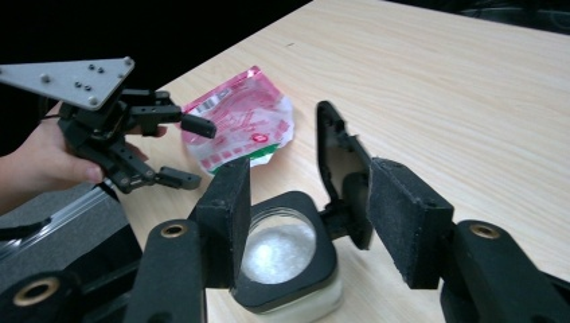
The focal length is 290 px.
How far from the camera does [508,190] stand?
27.6 cm

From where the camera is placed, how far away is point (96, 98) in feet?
0.75

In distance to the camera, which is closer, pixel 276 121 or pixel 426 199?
pixel 426 199

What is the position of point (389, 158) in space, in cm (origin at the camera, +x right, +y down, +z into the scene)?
(11.8, -0.4, 33.0)

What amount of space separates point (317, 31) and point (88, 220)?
3.978 ft

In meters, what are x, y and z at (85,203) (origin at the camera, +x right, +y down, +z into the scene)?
(-0.879, 0.188, 1.280)

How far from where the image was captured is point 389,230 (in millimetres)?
87

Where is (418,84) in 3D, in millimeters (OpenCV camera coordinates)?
(185, -106, 401)

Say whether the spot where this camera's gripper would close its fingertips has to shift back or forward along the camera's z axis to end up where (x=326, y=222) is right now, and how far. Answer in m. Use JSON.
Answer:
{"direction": "forward", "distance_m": 0.096}

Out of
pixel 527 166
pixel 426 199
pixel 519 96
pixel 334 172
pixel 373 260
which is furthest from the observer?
pixel 519 96

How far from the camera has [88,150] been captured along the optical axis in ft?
0.86

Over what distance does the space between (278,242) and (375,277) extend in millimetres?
99

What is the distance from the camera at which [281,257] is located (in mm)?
205

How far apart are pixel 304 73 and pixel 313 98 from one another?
0.07 m

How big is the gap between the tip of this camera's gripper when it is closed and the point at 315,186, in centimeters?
21.7

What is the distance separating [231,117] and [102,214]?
3.625ft

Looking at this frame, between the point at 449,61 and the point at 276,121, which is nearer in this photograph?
the point at 276,121

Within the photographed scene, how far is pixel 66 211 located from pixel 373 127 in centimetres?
142.4

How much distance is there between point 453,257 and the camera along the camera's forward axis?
2.68 inches

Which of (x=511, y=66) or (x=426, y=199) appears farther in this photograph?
(x=511, y=66)

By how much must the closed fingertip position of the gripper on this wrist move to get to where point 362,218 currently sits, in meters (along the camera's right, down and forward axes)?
(0.034, 0.025, 0.048)

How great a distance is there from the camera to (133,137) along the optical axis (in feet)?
1.51

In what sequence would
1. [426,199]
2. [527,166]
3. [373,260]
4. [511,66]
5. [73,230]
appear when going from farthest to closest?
[73,230] → [511,66] → [527,166] → [373,260] → [426,199]

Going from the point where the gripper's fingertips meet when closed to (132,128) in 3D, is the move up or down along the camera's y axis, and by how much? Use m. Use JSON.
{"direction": "up", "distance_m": 0.040}

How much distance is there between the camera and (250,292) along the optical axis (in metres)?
0.18

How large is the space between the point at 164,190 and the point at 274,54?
0.32m

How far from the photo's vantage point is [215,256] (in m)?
0.07
